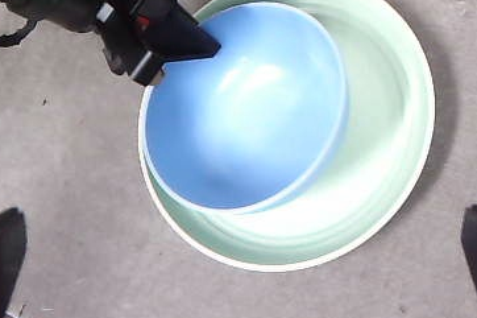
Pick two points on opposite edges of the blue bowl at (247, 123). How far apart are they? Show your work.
Actual size ~ 13.5 cm
Opposite edges: (176, 198), (320, 26)
Size in the image = sqrt((320 - 176)**2 + (198 - 26)**2) = 224 px
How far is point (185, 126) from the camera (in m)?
0.40
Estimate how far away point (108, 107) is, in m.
0.46
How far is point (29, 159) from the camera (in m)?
0.47
